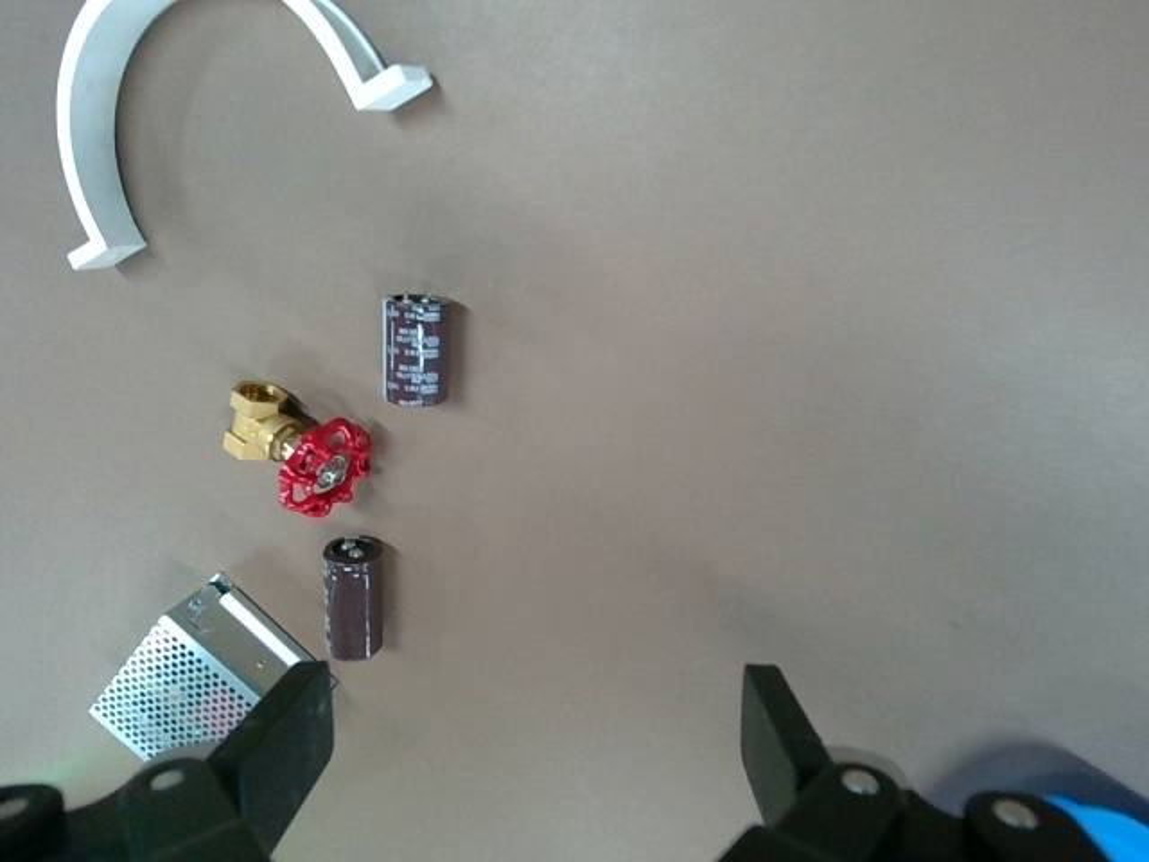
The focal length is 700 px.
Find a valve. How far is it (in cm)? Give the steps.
Position in the image: (325, 458)
Edge pixels: (231, 422), (354, 482)
Apparent size = sqrt((354 - 231)^2 + (482 - 422)^2) = 137 px
Actual size: about 6.8 cm
Depth = focal length * actual size / apparent size = 700 * 6.8 / 137 = 34.7 cm
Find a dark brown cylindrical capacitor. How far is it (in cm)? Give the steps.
Position in the image: (352, 557)
Edge pixels: (353, 537), (353, 659)
Apparent size = 659 - 537 = 122 px
Actual size: about 6.6 cm
Depth = focal length * actual size / apparent size = 700 * 6.6 / 122 = 37.9 cm
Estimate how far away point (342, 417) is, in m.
0.355
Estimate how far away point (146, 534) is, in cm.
41.2
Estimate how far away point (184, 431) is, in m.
0.381
